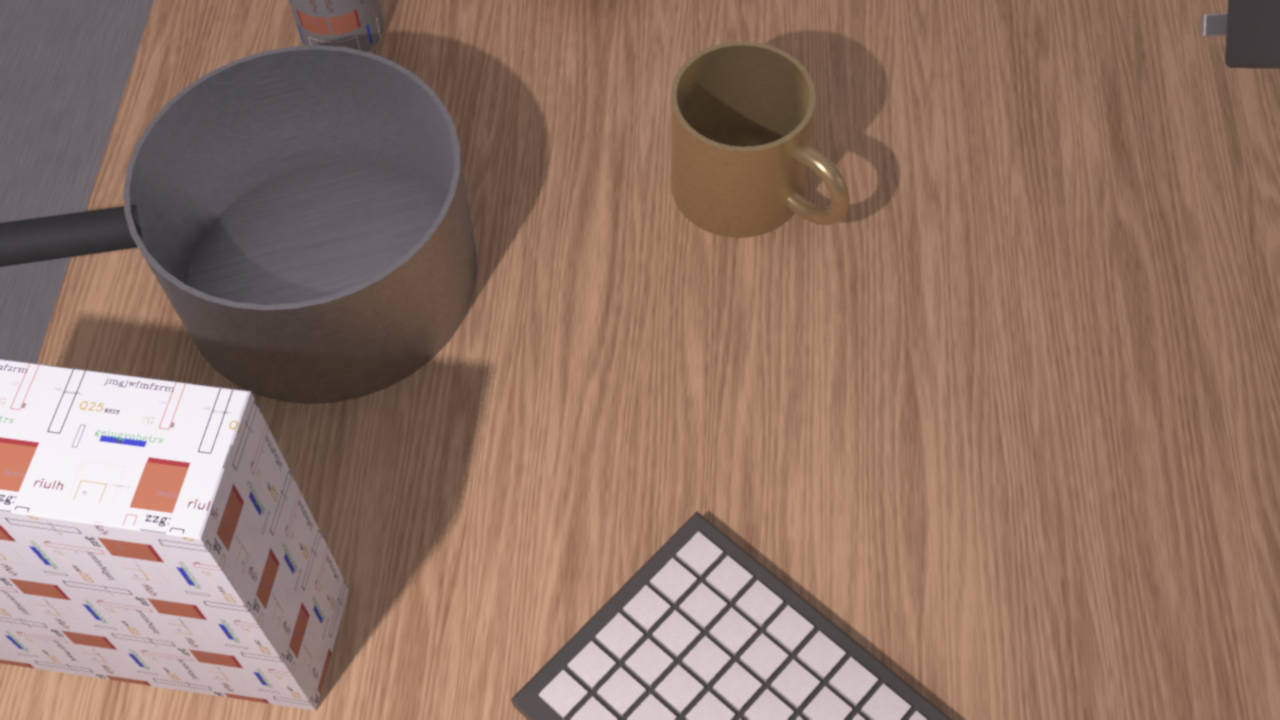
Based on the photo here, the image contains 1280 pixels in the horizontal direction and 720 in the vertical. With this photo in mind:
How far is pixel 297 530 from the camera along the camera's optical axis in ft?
2.06

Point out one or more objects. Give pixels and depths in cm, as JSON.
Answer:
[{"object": "pot", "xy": [294, 222], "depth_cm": 83.4}]

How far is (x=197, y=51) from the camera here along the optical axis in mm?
910

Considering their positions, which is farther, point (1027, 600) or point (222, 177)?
point (222, 177)

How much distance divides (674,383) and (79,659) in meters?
0.32

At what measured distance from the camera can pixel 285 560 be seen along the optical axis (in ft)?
2.03

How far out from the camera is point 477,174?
2.803 feet

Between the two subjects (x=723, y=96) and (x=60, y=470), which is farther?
(x=723, y=96)

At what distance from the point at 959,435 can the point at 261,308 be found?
0.36m

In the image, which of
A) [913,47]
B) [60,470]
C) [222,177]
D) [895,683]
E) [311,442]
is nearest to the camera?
[60,470]

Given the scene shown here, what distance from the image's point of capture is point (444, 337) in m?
0.79

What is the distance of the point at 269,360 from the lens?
2.420 feet

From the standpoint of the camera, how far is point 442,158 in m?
0.80

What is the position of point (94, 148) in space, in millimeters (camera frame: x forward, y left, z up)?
(1875, 702, 272)

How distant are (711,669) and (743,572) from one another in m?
0.05

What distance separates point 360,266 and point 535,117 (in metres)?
0.14

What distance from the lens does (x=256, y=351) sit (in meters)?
0.73

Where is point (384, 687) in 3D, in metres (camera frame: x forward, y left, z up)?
(0.694, 0.122, -0.156)
